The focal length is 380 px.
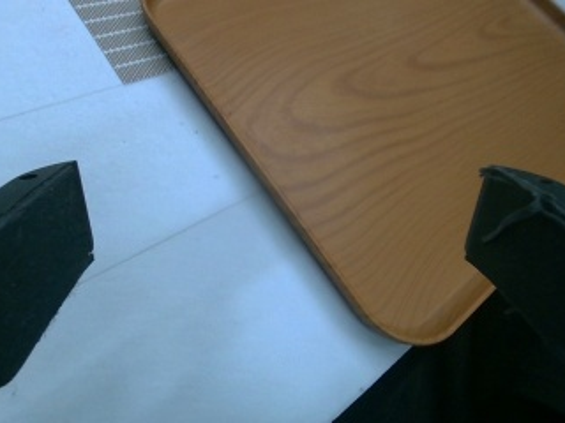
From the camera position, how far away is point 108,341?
151mm

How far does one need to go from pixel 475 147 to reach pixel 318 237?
14.8 cm

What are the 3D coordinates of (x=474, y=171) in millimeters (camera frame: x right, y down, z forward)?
(126, -26, 264)

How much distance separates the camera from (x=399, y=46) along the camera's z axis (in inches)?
11.72

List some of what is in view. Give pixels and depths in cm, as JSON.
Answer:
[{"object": "tray", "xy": [408, 133], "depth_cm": 26.0}]

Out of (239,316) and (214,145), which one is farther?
(214,145)

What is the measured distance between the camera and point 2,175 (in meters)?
0.164

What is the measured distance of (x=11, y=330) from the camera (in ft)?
0.199

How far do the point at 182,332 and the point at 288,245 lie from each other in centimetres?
6.8

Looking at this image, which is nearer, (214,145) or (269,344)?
(269,344)

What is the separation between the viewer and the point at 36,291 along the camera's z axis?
0.220 ft

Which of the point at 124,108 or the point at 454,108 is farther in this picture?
the point at 454,108

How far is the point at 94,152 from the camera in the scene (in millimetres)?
184

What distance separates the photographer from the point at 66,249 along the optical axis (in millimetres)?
76

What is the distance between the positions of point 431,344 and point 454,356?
0.013 meters

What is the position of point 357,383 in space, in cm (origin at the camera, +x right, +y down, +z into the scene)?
(3.4, 8.0, 18.0)

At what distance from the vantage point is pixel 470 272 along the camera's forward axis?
8.89 inches

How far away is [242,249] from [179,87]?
105 millimetres
